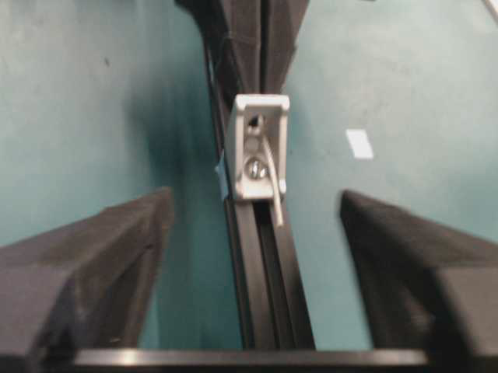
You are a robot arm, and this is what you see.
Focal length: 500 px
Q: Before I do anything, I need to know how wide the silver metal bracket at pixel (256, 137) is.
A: 2.3 centimetres
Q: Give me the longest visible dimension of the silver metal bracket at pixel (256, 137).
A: 3.7 centimetres
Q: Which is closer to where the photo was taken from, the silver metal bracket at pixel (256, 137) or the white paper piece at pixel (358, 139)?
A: the silver metal bracket
